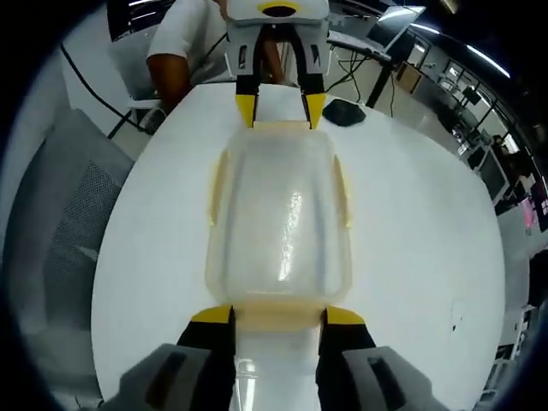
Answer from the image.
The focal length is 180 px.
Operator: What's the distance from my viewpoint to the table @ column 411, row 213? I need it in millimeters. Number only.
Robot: 231
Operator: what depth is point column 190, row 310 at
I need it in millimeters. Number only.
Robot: 158
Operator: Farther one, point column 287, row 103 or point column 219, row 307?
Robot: point column 287, row 103
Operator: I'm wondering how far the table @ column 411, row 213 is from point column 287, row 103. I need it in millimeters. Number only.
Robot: 306
